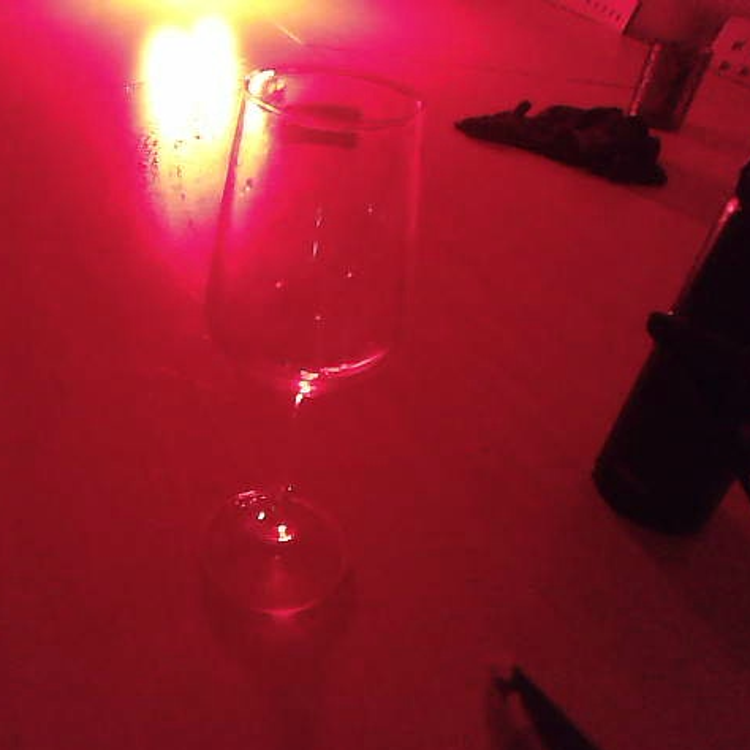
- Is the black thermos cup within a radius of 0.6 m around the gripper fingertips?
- Yes.
